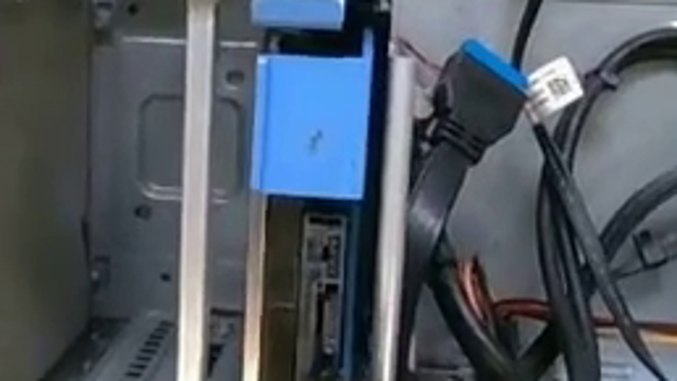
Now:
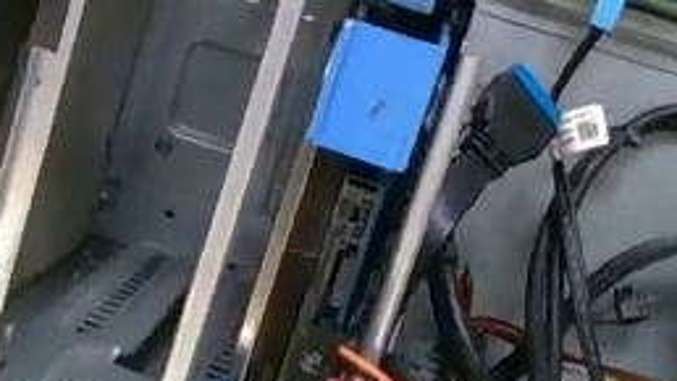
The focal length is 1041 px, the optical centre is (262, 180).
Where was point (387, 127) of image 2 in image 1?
[330, 156]
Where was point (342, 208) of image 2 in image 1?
[310, 250]
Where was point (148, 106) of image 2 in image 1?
[115, 176]
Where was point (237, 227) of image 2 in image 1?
[208, 296]
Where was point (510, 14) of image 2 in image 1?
out of view
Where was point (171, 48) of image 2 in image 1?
[122, 111]
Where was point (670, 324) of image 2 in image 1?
out of view
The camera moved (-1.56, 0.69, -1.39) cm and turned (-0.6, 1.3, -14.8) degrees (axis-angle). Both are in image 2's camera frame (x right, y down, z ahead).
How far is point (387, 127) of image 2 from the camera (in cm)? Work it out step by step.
Match in image 1: (330, 156)
Lens distortion: small
Corrected for the turn = (330, 156) rotated by (0.6, -1.3, 14.8) degrees = (312, 160)
Shift in x = 312 − 387 = -75 px
Pixels from centre = 312 − 262 = 50 px
Depth = (focal length × move right − pixels from centre × move ahead) / shift = (1041 × (-1.56) − 50 × (-1.39)) / (-75) = (-1623.96 − (-69.5)) / (-75) = -1554.46 / (-75) = 20.7 cm
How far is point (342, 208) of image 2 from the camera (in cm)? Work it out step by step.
Match in image 1: (310, 250)
Lens distortion: small
Corrected for the turn = (310, 250) rotated by (0.6, -1.3, 14.8) degrees = (269, 246)
Shift in x = 269 − 342 = -73 px
Pixels from centre = 269 − 262 = 7 px
Depth = (focal length × move right − pixels from centre × move ahead) / shift = (1041 × (-1.56) − 7 × (-1.39)) / (-73) = (-1623.96 − (-9.73)) / (-73) = -1614.23 / (-73) = 22.1 cm
